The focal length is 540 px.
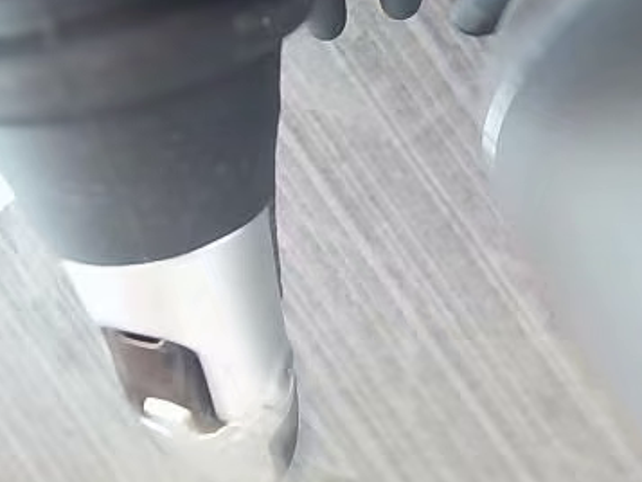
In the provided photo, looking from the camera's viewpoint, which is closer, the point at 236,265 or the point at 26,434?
the point at 236,265

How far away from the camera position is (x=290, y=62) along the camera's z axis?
0.627 meters

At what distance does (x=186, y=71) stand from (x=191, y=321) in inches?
1.17

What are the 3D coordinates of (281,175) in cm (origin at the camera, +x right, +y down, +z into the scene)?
(-4.8, -8.0, 65.8)

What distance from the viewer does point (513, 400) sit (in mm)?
599

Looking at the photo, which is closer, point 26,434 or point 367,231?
point 367,231

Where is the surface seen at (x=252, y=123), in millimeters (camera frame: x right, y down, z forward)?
(-8, -14, 62)

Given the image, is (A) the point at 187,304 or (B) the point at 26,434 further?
(B) the point at 26,434

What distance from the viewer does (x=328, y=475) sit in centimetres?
71.5

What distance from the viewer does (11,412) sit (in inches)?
37.14

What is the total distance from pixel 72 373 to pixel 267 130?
915 millimetres

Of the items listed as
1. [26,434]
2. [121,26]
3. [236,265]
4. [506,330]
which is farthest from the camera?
[26,434]

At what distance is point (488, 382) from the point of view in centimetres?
60.7

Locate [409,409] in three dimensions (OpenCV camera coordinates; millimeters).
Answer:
(105, 198, 652)

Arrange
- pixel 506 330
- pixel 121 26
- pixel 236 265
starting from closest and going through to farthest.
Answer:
pixel 121 26 < pixel 236 265 < pixel 506 330

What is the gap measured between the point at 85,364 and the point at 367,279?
490 mm

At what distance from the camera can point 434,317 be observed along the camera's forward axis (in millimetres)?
617

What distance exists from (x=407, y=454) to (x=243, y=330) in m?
0.650

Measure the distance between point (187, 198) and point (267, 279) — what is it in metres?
0.020

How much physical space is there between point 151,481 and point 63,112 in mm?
906

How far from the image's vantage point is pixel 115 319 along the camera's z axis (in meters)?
0.062

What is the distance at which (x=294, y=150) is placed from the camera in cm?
64.6

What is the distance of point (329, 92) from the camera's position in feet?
2.017
